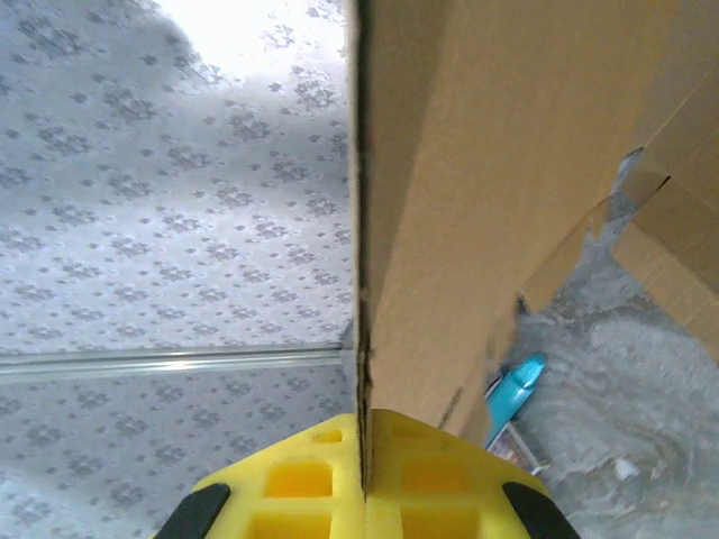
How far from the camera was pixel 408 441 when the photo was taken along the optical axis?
0.08 meters

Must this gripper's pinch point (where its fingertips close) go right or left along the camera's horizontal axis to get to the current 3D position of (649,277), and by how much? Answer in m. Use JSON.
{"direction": "right", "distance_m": 0.253}

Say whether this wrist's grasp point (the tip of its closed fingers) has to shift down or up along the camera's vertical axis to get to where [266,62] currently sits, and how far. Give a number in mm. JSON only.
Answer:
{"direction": "up", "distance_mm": 262}

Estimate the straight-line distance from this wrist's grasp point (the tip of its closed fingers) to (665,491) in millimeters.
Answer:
403

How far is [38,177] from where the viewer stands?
51.4 cm

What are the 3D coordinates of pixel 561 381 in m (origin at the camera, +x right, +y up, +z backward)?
(0.212, -0.118, -0.463)

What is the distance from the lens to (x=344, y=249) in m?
0.76

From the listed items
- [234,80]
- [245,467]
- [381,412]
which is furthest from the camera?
[234,80]

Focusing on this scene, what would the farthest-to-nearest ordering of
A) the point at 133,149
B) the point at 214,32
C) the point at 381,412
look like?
the point at 133,149 > the point at 214,32 > the point at 381,412

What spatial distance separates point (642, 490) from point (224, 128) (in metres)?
0.57

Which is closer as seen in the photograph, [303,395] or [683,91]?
[683,91]

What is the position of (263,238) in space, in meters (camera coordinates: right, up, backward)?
(-0.153, 0.049, -0.690)

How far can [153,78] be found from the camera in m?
0.46

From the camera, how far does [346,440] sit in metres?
0.08

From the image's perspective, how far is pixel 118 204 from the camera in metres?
0.57

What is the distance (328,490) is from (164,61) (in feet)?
1.61

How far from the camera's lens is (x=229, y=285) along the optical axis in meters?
0.77

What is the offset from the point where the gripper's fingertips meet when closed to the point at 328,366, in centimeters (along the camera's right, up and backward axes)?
(-7.6, -18.9, -92.4)

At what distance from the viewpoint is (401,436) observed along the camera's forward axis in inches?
3.13

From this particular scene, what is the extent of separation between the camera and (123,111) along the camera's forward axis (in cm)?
47.8

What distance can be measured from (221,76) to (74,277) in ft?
1.32

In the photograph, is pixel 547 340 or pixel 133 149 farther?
pixel 133 149

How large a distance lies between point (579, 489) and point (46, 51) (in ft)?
2.21

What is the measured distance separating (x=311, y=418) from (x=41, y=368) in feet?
1.68

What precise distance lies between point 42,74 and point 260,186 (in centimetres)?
26.3

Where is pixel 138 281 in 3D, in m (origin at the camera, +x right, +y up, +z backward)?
(-0.355, -0.018, -0.697)

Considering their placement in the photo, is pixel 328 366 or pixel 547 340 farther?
pixel 328 366
